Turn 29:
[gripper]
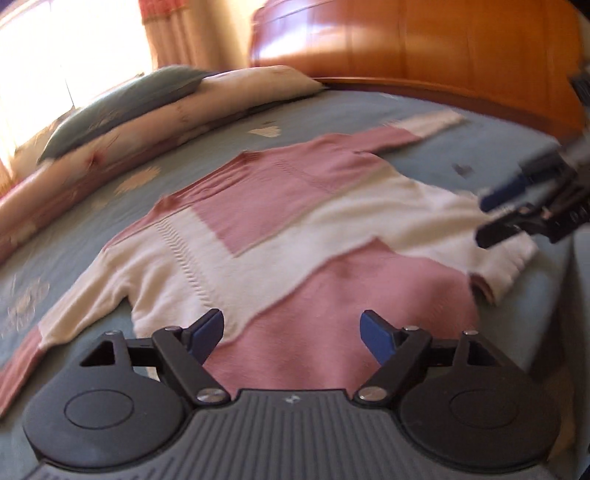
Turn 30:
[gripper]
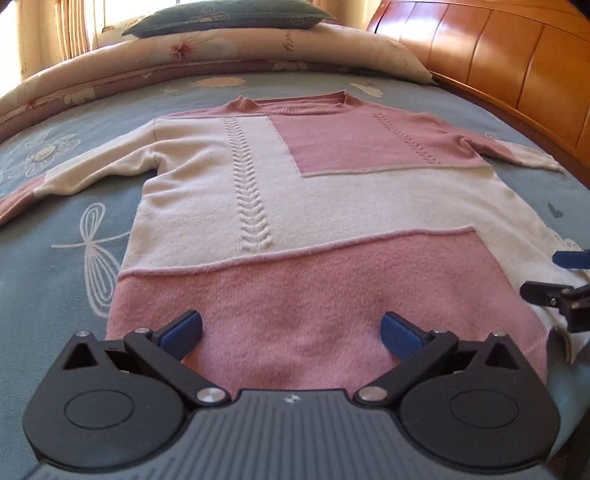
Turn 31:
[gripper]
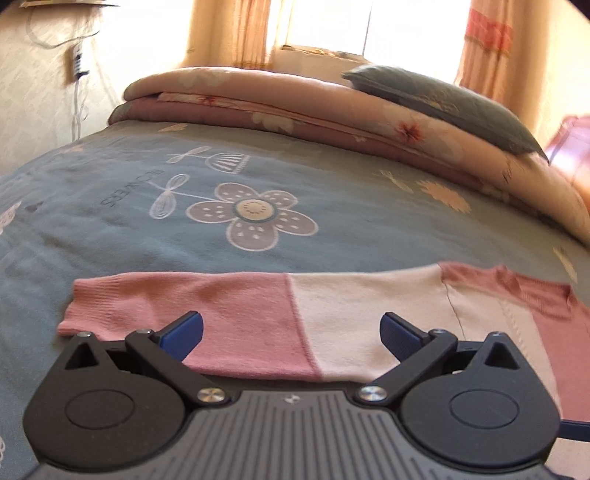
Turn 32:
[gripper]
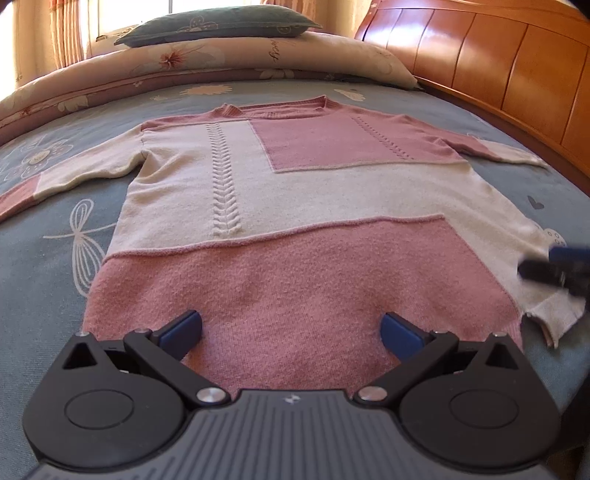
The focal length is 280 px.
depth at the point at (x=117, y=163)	0.278 m
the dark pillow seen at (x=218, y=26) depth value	0.675 m
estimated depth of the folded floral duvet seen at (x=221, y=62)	0.705 m
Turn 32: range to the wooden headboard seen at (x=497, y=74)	0.594 m
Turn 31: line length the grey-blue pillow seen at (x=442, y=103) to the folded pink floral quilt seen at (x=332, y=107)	0.344 m
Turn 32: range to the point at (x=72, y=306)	0.143 m
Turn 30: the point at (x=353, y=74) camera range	0.811 m
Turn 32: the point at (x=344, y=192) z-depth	0.251 m
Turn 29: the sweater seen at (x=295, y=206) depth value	0.383 m
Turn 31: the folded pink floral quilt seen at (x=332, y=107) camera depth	0.685 m
